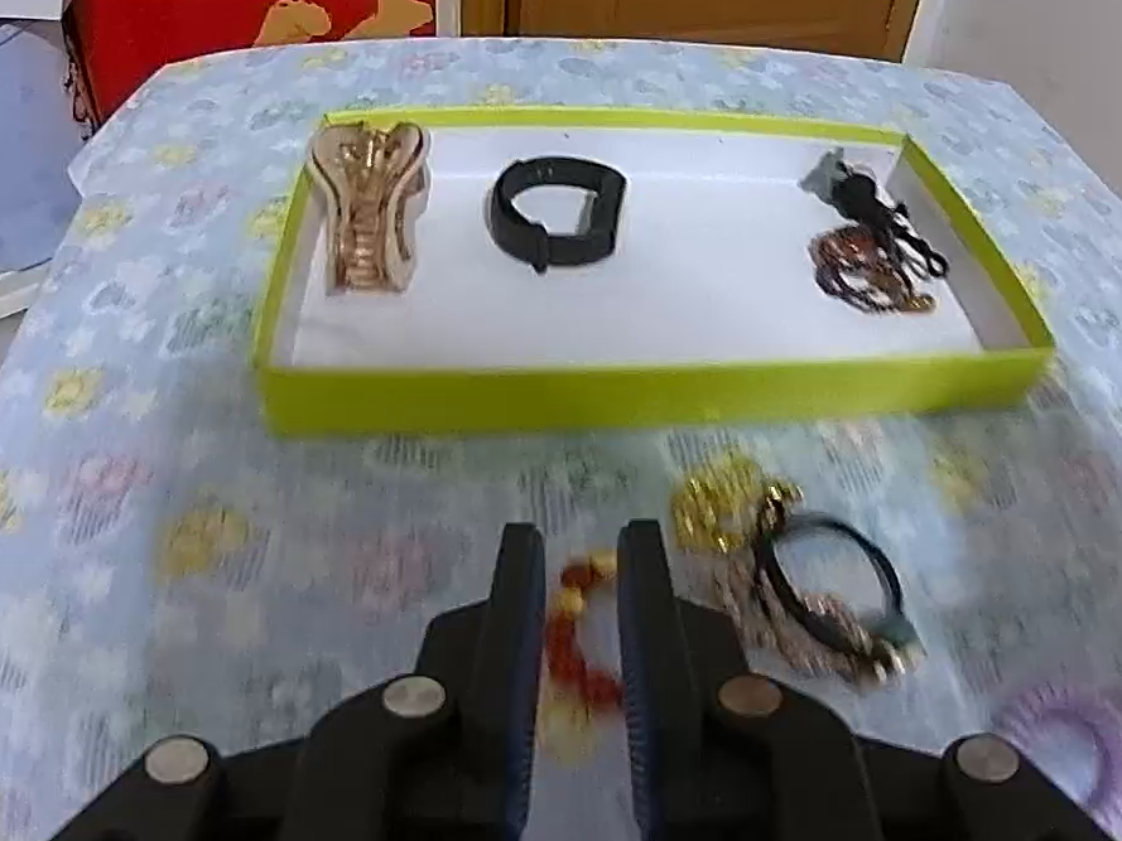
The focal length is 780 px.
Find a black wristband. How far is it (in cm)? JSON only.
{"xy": [513, 232], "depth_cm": 29.4}
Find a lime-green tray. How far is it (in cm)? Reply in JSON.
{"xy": [751, 391], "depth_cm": 23.8}
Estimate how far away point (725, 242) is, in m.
0.322
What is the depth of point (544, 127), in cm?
33.4
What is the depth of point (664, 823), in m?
0.065
